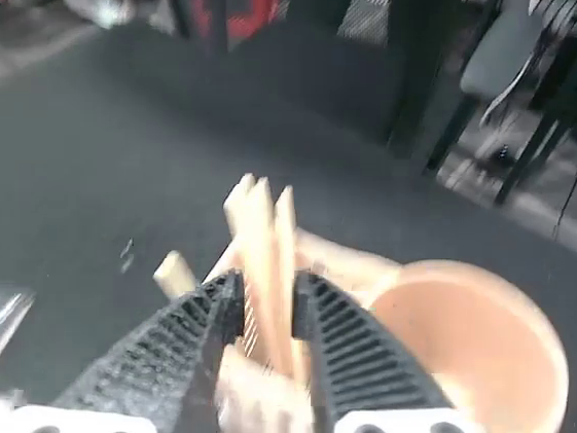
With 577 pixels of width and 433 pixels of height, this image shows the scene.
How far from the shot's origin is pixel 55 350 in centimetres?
34.7

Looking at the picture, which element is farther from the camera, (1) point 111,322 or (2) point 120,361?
(1) point 111,322

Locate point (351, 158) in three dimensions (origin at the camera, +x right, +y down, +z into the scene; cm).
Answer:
(6.0, -5.5, 44.8)

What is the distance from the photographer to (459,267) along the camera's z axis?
38.6cm

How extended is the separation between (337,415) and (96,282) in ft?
1.115

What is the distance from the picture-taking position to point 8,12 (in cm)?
171.4

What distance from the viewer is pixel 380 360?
92 mm

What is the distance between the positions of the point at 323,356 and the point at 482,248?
339 mm

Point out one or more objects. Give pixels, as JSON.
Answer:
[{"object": "standing chopsticks", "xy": [260, 228]}, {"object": "brown paper cup", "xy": [474, 343]}]

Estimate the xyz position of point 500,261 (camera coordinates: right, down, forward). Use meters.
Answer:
(0.172, 0.036, 0.388)

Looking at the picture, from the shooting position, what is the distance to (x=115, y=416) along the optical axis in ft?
0.246

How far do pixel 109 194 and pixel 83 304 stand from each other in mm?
107

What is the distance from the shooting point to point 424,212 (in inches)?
16.31

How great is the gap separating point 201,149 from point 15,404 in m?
0.258

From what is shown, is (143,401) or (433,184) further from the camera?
(433,184)

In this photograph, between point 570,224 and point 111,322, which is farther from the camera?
point 570,224

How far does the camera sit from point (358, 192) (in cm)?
42.6

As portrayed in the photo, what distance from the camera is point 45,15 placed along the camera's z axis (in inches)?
67.13
